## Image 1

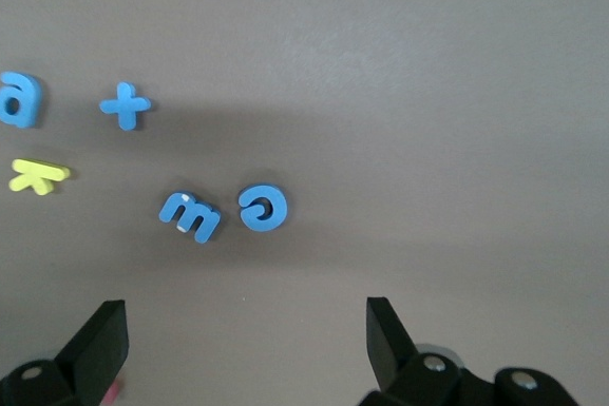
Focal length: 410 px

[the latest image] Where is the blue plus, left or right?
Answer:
left
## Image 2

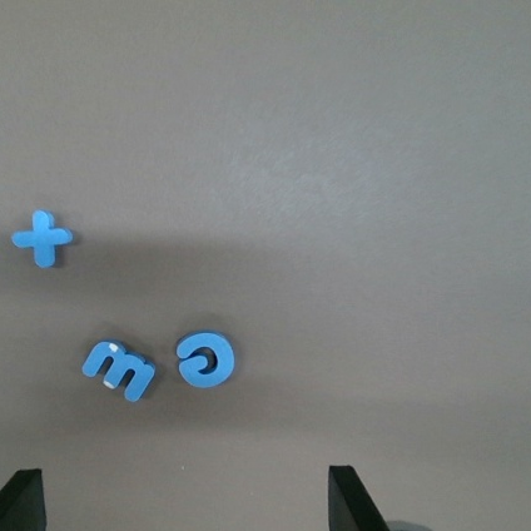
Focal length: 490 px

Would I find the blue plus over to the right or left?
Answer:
left
